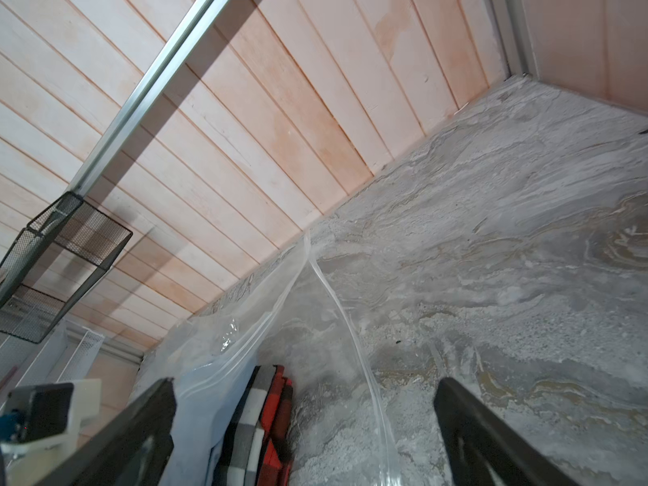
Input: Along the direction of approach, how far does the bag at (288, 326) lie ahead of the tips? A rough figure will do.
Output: roughly 0.31 metres
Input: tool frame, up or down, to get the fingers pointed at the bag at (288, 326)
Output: down
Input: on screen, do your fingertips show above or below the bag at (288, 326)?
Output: below
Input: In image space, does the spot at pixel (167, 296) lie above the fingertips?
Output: yes
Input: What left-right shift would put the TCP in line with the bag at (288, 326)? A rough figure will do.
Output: 0.04 metres to the left
